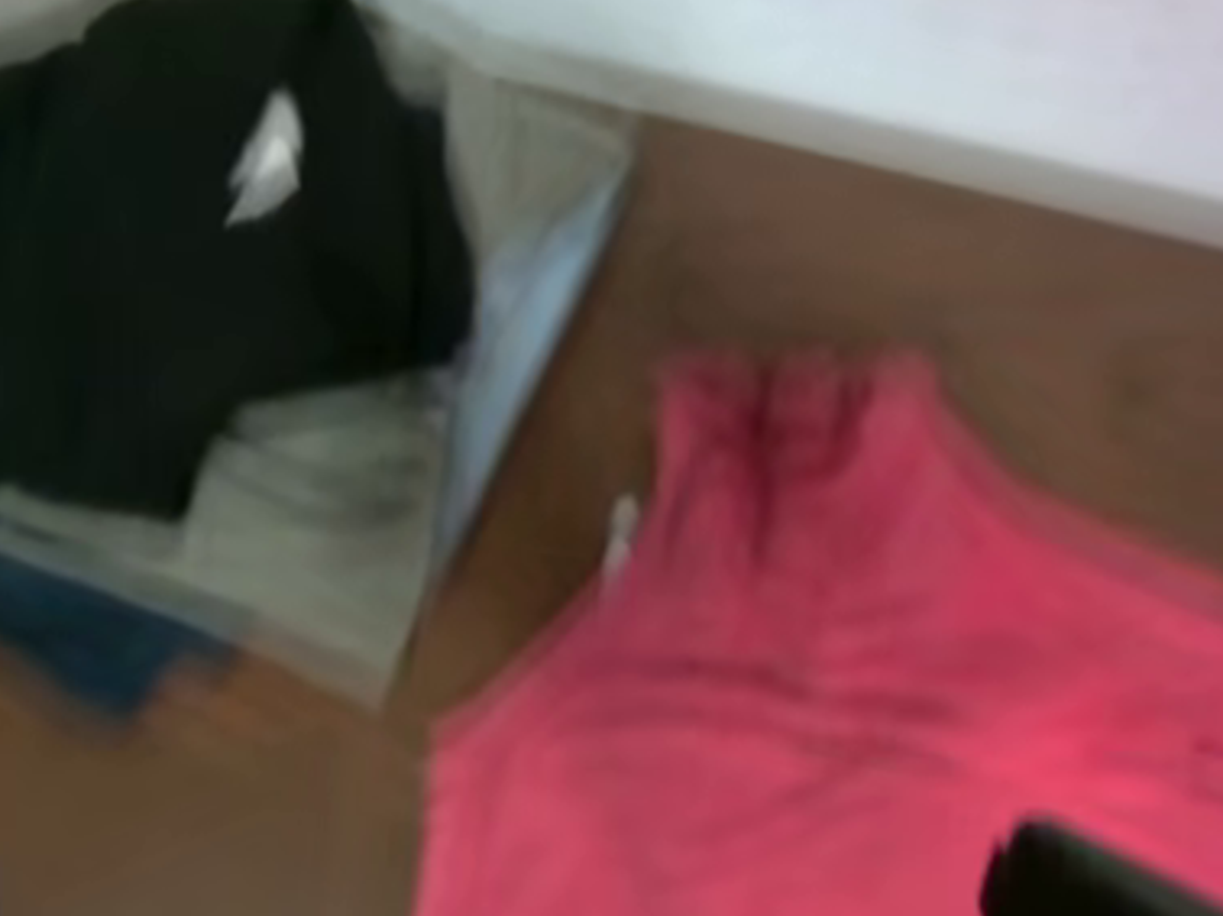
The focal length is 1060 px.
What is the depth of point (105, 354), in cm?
33.1
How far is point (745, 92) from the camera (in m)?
0.489
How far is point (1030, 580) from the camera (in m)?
0.412
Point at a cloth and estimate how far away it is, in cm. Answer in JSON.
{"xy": [69, 305], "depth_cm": 33.6}
